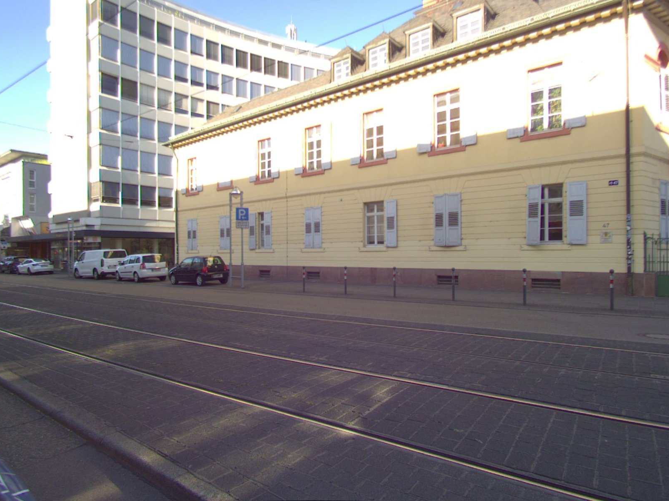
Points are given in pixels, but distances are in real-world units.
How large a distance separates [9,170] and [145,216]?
88.2 feet

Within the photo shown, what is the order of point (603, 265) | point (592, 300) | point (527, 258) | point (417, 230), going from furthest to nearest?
point (417, 230) > point (527, 258) > point (603, 265) > point (592, 300)

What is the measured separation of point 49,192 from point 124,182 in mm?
12229

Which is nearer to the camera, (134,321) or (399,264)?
(134,321)

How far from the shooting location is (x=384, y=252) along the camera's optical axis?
727 inches

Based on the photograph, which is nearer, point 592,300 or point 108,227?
point 592,300

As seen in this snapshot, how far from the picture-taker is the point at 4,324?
28.4 ft

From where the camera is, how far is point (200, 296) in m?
15.8

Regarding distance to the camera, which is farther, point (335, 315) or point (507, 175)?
point (507, 175)

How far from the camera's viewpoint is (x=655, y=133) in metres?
13.7

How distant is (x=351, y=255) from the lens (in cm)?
1954

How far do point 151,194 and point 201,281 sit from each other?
79.6ft

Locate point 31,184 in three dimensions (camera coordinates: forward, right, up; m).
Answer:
(49.56, -37.05, 7.84)

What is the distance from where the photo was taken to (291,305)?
12.6 meters

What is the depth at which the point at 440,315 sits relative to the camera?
397 inches

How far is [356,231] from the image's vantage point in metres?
19.4

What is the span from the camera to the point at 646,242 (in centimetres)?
1308

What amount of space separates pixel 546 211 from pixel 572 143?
2272mm

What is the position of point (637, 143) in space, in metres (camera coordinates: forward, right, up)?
(13.13, 9.24, 3.19)

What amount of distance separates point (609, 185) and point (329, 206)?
36.8ft

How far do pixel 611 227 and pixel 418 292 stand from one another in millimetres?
6374

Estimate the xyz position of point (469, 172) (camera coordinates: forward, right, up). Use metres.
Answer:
(16.16, 5.14, 2.90)

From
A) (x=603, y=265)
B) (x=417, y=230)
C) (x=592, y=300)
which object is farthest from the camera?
(x=417, y=230)
